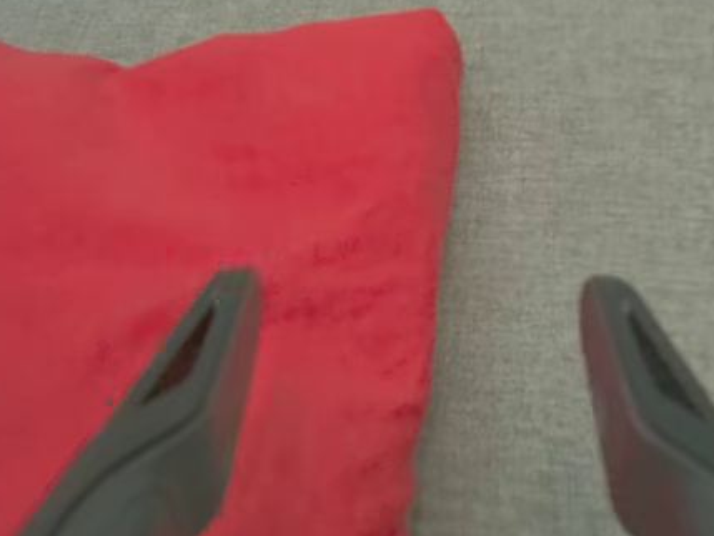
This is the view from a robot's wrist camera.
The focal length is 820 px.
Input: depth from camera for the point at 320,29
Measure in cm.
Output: 17.6 centimetres
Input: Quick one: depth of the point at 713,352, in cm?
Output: 15.5 centimetres
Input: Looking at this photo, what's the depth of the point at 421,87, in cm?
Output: 16.4 centimetres
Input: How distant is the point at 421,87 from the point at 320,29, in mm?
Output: 29 millimetres
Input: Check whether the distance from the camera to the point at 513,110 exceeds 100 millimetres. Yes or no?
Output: Yes
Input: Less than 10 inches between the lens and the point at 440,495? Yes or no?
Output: Yes
